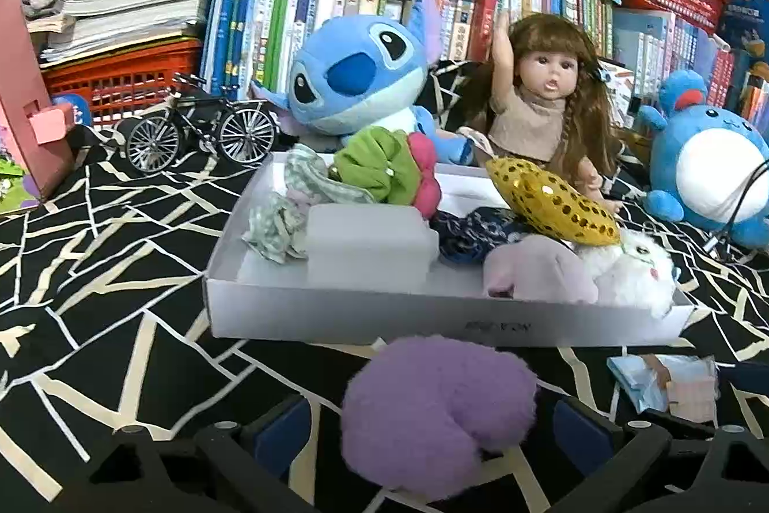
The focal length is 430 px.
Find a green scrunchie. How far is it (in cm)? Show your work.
Position in the image: (375, 161)
Edge pixels: (334, 155), (420, 172)
Apparent size = sqrt((420 - 334)^2 + (172 - 155)^2) = 88 px
Actual size: about 5.9 cm
Depth = focal length * actual size / apparent size = 430 * 5.9 / 88 = 28.8 cm
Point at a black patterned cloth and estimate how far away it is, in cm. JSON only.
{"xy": [93, 330], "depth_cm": 18.3}
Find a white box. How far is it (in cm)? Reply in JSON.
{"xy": [253, 296], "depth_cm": 19.4}
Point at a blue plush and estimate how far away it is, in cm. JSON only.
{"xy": [359, 72], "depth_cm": 36.2}
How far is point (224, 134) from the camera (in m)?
0.415
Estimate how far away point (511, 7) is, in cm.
51.6
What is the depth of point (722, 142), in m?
0.458
